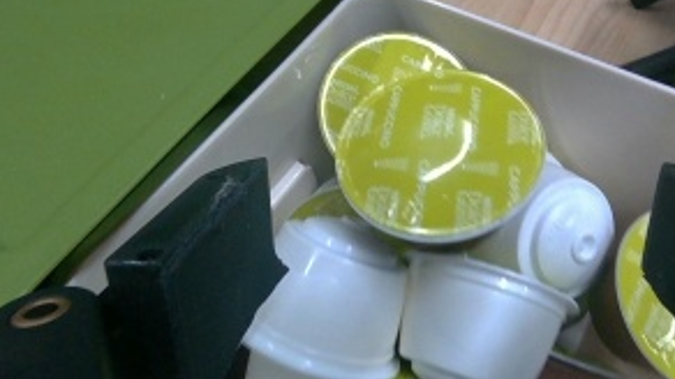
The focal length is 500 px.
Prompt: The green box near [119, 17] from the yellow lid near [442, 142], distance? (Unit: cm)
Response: 10.4 cm

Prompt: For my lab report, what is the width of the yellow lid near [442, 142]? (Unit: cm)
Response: 5.2 cm

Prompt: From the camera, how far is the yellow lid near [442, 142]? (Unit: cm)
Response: 12.7 cm

